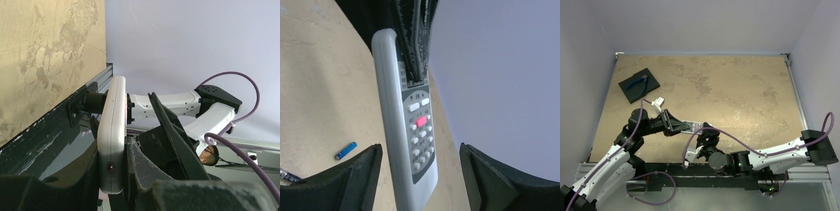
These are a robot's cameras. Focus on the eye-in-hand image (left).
What's the distance between the remote control at (111, 123) and the table at (33, 52)? No need to be exact. 12 inches
What's the distance between the surface at (255, 144) and the surface at (64, 128)? No need to be exact. 31 inches
What's the distance between the surface at (269, 148) and the surface at (15, 88)? No need to be exact. 37 inches
What's the distance between the surface at (174, 160) and the surface at (81, 25)? No need to be exact. 17 inches
Camera distance of the remote control at (111, 123)? No need to be exact. 5 inches
Judging by depth only, is the surface at (269, 148) nearer to the viewer than the table at (33, 52)? No
